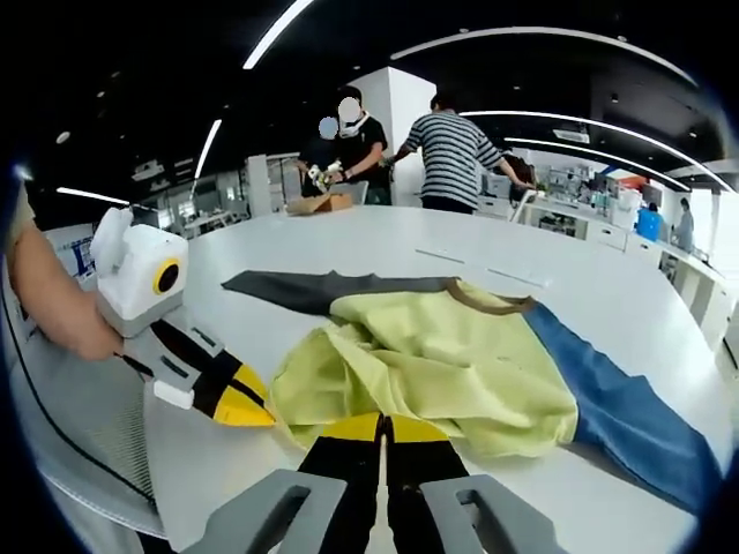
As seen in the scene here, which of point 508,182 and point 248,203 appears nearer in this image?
point 508,182

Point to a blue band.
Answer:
(624, 404)

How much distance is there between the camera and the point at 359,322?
272mm

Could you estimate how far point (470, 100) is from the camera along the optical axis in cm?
346.5

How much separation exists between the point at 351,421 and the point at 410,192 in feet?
10.726

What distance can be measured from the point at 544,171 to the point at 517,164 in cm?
390.2

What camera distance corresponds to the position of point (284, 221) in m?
1.157

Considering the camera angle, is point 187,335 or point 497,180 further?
point 497,180

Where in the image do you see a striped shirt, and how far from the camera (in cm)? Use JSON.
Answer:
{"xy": [450, 156], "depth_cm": 123.0}

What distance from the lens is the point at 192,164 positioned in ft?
12.419

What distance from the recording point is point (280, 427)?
0.165m

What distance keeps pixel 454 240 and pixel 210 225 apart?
5625 mm

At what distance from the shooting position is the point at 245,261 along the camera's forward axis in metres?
0.593

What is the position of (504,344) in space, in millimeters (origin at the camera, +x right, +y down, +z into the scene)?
(134, 51, 235)

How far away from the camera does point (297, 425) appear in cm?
15.6

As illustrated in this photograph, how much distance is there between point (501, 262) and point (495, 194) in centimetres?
208.8

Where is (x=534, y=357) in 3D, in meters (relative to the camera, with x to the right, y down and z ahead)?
(0.160, 0.062, 0.210)

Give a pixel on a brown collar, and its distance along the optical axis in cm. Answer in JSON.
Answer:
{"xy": [486, 302], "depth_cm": 31.2}

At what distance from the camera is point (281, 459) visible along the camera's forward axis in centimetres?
14.0

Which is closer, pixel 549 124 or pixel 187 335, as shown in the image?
pixel 187 335
